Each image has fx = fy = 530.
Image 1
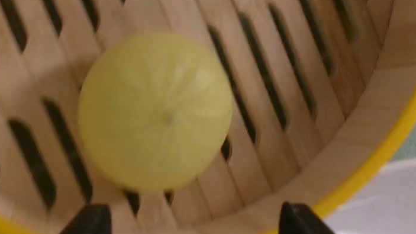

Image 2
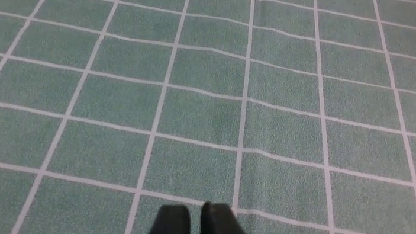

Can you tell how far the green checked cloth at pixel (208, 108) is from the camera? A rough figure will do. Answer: Approx. 12in.
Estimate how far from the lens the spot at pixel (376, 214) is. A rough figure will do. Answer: Approx. 11in.
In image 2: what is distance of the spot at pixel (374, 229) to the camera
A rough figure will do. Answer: Approx. 11in.
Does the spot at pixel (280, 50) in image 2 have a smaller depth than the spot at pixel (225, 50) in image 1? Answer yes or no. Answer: No.
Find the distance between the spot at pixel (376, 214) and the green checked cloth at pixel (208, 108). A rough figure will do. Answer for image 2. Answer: Approx. 4in.
